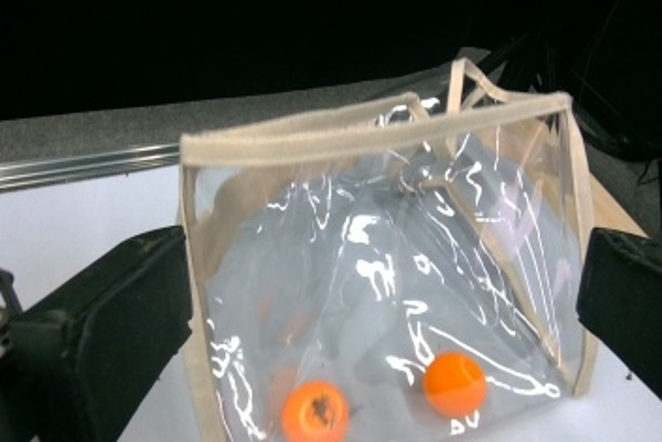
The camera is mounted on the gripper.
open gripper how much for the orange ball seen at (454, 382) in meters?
Roughly 0.040m.
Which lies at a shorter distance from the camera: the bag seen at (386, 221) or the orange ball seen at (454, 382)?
That's the orange ball.
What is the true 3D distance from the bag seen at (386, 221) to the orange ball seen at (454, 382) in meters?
Roughly 0.151m in a straight line.
